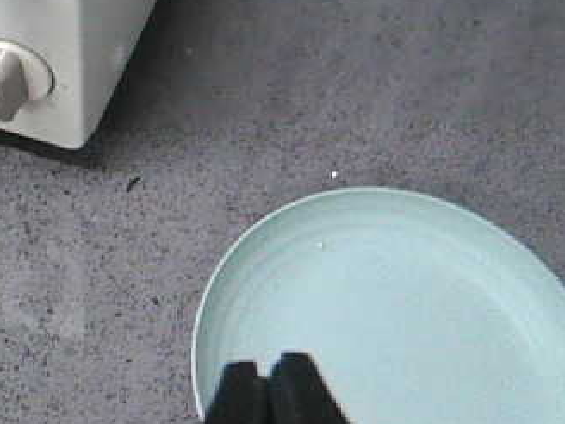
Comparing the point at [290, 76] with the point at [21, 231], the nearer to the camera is the point at [21, 231].
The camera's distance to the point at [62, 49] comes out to 364 mm.
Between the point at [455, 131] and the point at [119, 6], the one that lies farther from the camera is the point at [455, 131].
